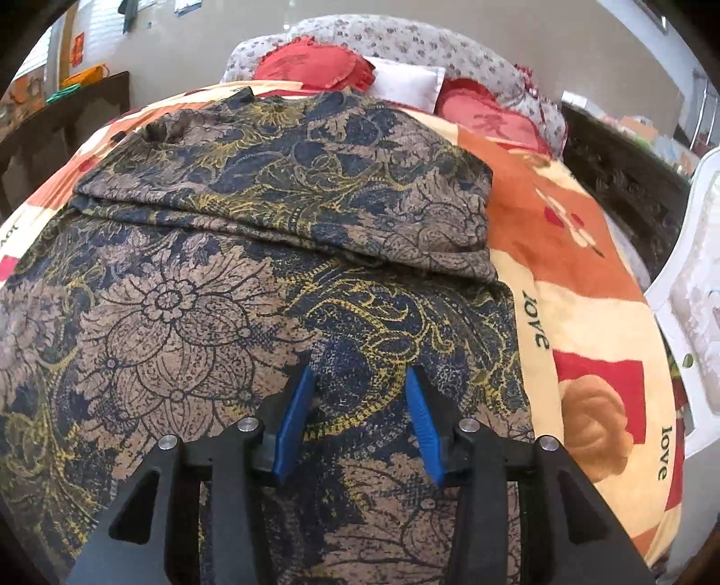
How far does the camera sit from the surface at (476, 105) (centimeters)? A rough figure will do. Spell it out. sixty-seven centimetres
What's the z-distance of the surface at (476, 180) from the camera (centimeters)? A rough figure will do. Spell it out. twenty-one centimetres
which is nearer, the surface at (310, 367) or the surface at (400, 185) the surface at (310, 367)
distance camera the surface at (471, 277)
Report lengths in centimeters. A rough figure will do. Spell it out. sixteen centimetres
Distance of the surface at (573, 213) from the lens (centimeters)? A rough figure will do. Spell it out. thirty-two centimetres
